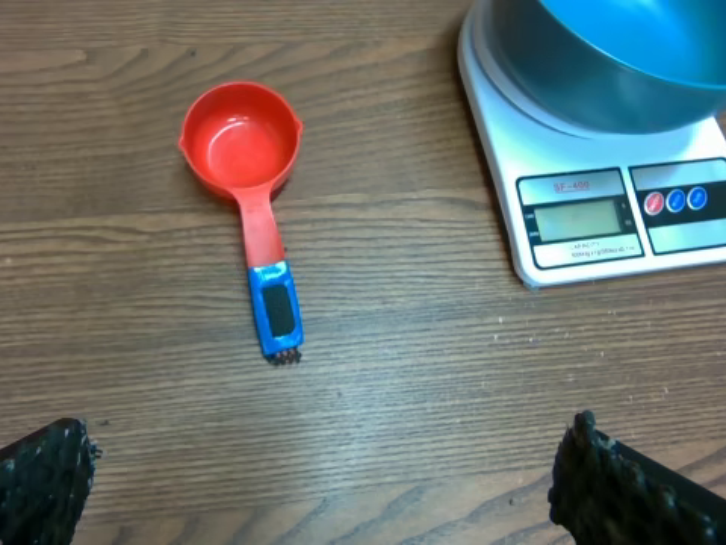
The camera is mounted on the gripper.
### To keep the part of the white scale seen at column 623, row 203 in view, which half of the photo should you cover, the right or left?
Left.

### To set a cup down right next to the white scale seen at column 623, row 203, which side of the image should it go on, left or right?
Right.

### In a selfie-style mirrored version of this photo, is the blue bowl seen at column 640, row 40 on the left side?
Yes.

